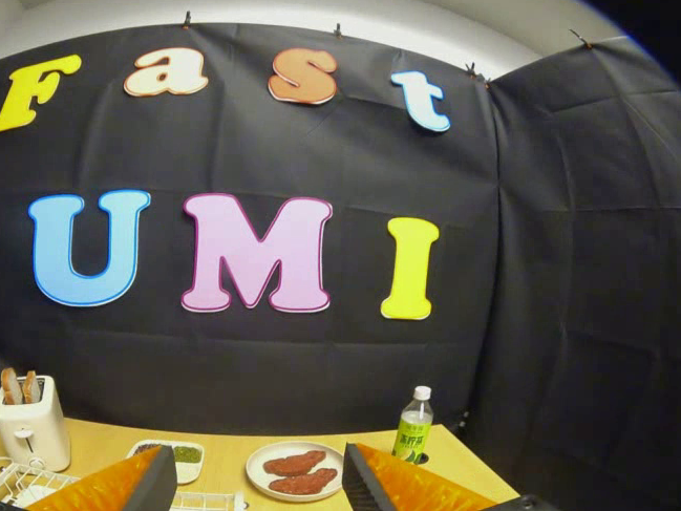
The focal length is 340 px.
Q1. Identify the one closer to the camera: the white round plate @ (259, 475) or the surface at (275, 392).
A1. The white round plate @ (259, 475) is closest.

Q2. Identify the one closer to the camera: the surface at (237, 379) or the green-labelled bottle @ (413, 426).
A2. The green-labelled bottle @ (413, 426) is closest.

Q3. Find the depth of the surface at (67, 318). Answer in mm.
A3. It's 593 mm away.

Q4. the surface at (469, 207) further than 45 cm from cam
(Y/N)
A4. Y

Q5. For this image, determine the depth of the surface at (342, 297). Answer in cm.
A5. It's roughly 82.6 cm from the lens.

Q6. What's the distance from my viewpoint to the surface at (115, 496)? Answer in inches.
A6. It's 2.5 in away.

